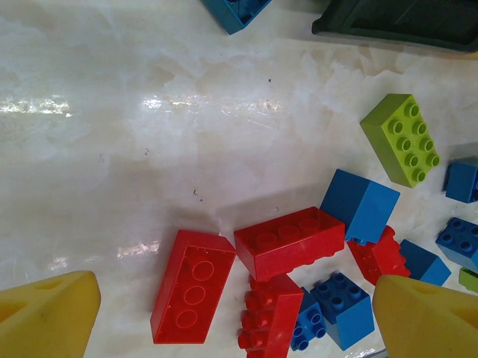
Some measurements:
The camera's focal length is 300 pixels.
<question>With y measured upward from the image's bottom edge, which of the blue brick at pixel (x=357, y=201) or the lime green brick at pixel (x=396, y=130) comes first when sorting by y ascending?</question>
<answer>the blue brick</answer>
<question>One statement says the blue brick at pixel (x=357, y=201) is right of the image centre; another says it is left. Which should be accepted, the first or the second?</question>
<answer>the first</answer>
